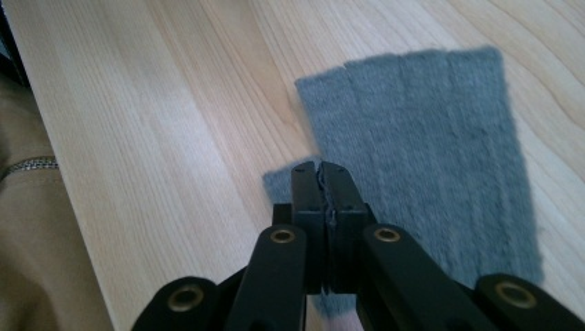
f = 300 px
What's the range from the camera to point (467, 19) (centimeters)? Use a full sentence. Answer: Point (467, 19) sits 14.5 centimetres from the camera.
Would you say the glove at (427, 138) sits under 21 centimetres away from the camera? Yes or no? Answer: Yes.
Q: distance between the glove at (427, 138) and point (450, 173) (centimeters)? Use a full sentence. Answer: A straight line from the glove at (427, 138) to point (450, 173) would be 1.8 centimetres long.
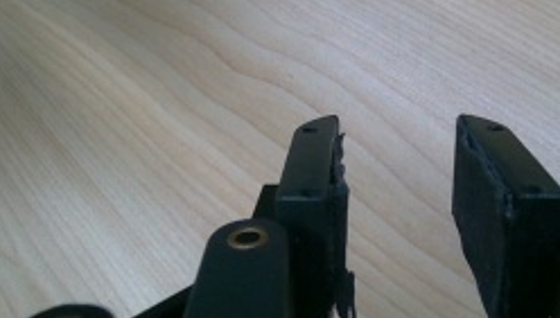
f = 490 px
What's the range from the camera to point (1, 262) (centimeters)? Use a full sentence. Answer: Point (1, 262) sits 20.1 centimetres from the camera.
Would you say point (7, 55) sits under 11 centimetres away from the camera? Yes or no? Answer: No.
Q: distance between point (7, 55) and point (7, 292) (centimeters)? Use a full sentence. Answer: A straight line from point (7, 55) to point (7, 292) would be 10.8 centimetres long.
